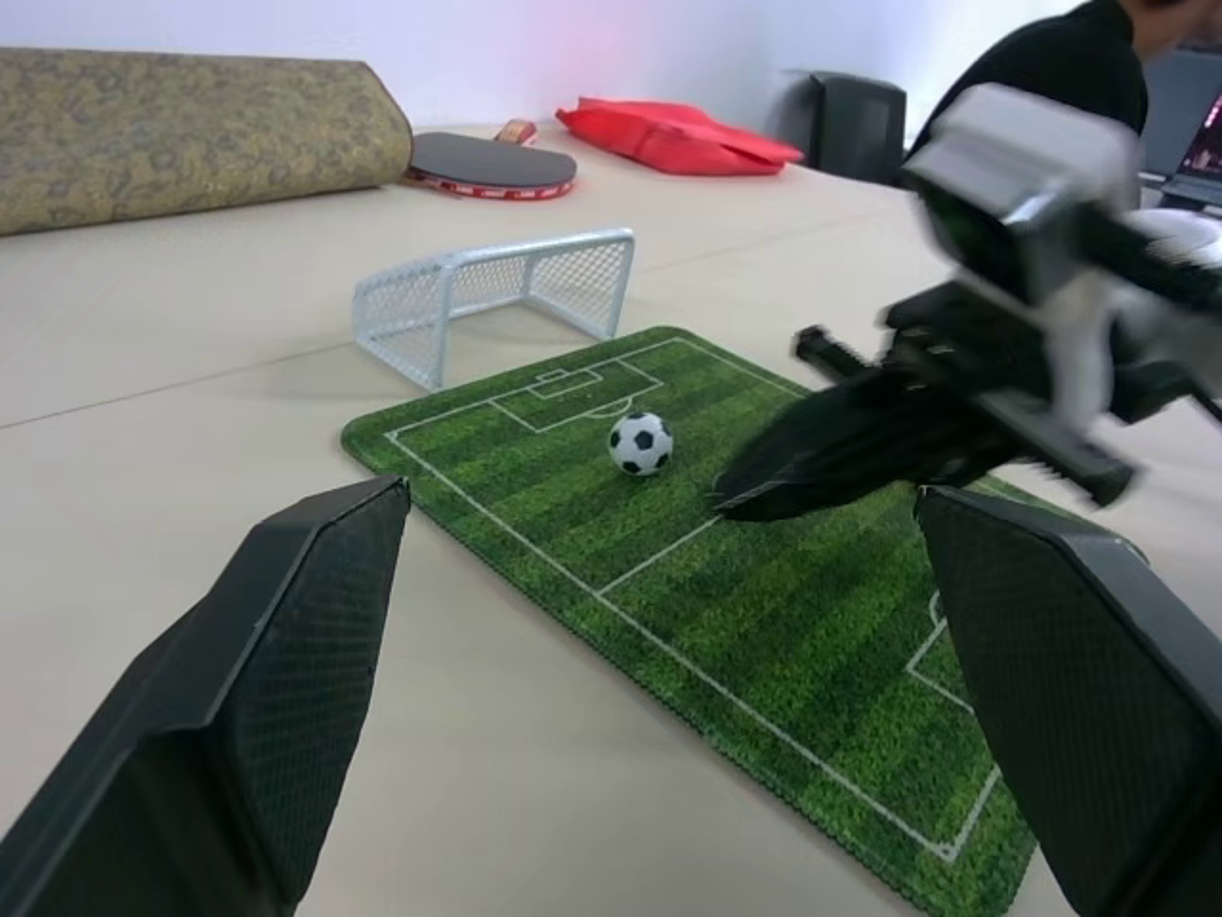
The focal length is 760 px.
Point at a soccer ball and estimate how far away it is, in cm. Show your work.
Location: (642, 444)
Opposite edges: (610, 444), (673, 444)
Size in pixels = 673 - 610 = 63 px
Real size ≈ 2.2 cm
Distance from the camera = focal length × real size / size in pixels = 760 × 2.2 / 63 = 26.5 cm
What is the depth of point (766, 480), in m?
0.222
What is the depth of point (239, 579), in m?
0.067
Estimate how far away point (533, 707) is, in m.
0.176
